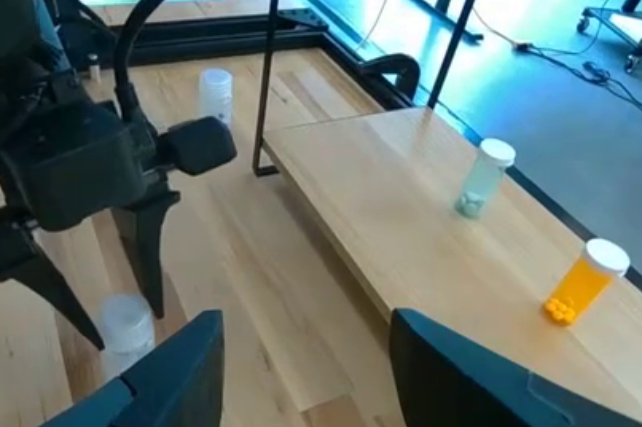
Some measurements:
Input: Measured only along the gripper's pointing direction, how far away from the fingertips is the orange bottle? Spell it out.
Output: One hundred ninety-two millimetres
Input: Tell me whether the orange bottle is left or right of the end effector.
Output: Right
